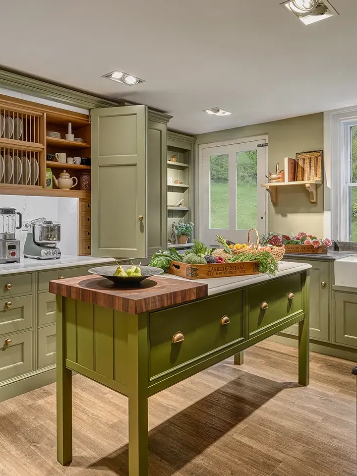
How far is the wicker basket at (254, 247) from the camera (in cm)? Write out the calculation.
Opposite edges: (229, 245), (284, 254)
True size ≈ 38.0 cm
Size in pixels = sqrt((284 - 229)^2 + (254 - 245)^2) = 56 px
Focal length ≈ 390 px
Depth = focal length * true size / size in pixels = 390 * 38.0 / 56 = 264.6 cm
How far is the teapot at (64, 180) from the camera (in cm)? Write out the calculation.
Opposite edges: (59, 188), (74, 176)
True size ≈ 18.4 cm
Size in pixels = sqrt((74 - 59)^2 + (188 - 176)^2) = 19 px
Depth = focal length * true size / size in pixels = 390 * 18.4 / 19 = 377.7 cm
